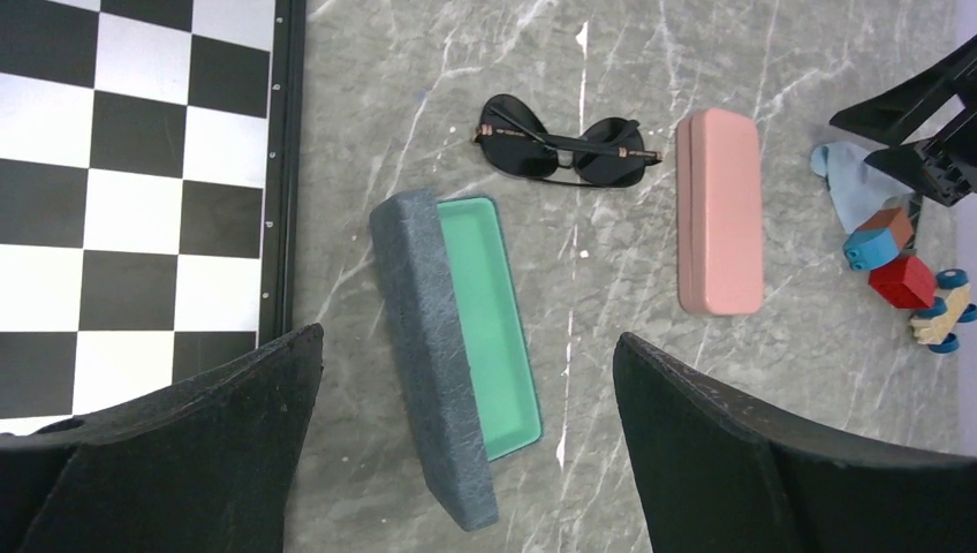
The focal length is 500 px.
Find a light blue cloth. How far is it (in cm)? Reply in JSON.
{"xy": [863, 187], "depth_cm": 52.7}
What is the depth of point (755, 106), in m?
0.458
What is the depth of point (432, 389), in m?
0.226
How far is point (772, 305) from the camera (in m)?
0.456
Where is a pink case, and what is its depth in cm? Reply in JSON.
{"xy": [717, 137], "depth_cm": 38.5}
